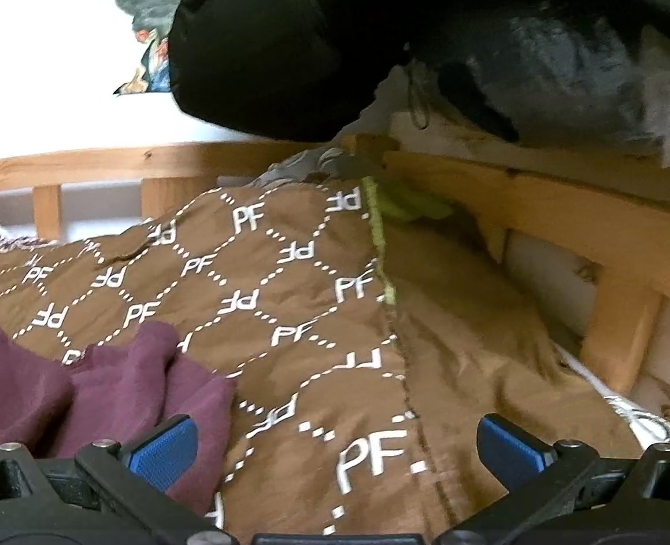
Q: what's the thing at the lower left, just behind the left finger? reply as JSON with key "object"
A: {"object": "crumpled maroon cloth"}
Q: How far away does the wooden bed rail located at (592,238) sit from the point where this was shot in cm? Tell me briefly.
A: About 28.2 centimetres.
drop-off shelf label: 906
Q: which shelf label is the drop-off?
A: The drop-off shelf label is 906.
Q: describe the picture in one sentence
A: An open gripper with blue pads faces a bed with a wooden frame, covered in brown fabric printed with white PF letters, with a maroon cloth at the left and dark bulky items overhead.
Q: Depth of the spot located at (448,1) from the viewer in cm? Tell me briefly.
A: Close to 28.7 centimetres.
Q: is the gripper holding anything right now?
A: No, the jaws are open with nothing between them.
